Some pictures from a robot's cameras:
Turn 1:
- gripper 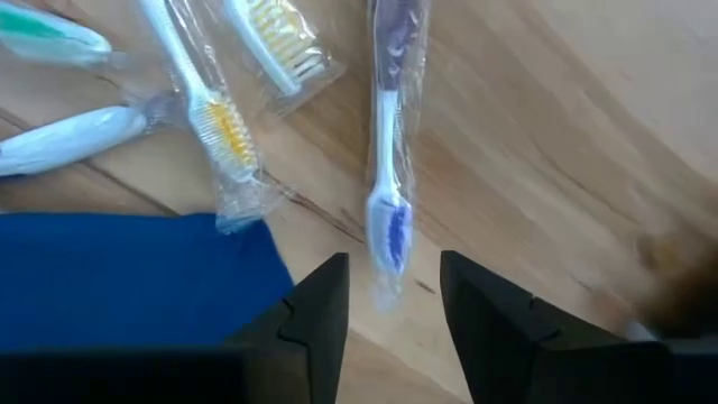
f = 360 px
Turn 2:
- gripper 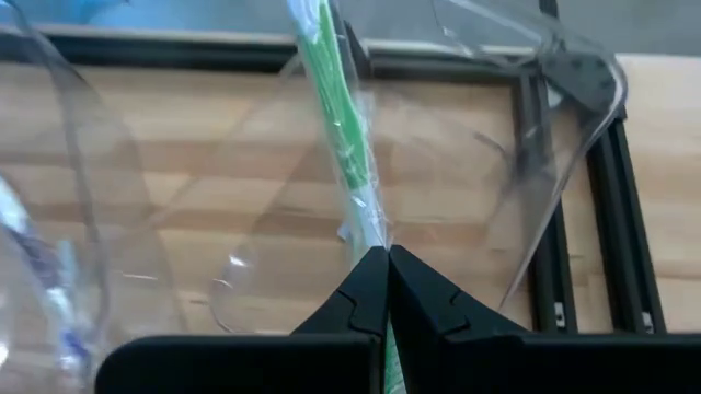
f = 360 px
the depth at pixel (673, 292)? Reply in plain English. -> The camera's distance to pixel (673, 292) comes out to 23.6 centimetres.
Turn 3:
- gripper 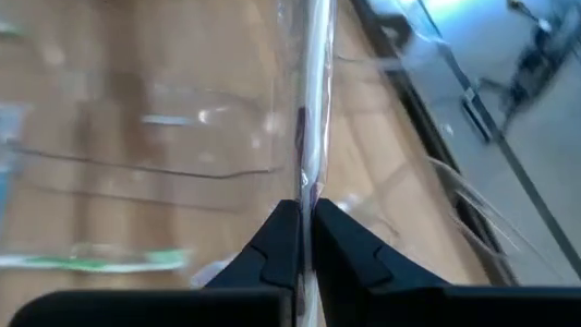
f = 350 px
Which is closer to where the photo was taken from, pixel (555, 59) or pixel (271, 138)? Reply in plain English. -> In this photo, of pixel (555, 59) and pixel (271, 138), the one closer to the camera is pixel (271, 138).
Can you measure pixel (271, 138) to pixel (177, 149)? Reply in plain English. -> The distance from pixel (271, 138) to pixel (177, 149) is 10.5 centimetres.
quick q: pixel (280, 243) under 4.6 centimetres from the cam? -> nope
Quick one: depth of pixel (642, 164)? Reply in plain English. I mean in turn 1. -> Measured from the camera, pixel (642, 164) is 12.9 centimetres away.
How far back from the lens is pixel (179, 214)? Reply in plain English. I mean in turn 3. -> The z-distance from the camera to pixel (179, 214) is 33.0 centimetres.
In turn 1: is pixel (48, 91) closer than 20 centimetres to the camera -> yep
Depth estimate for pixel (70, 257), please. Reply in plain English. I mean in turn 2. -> The camera sees pixel (70, 257) at a depth of 25.5 centimetres.
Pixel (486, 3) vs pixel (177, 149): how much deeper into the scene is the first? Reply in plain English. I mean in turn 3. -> Along the optical axis, pixel (486, 3) is offset behind pixel (177, 149) by 221.7 centimetres.
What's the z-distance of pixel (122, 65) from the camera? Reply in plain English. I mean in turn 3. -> The depth of pixel (122, 65) is 39.1 centimetres.
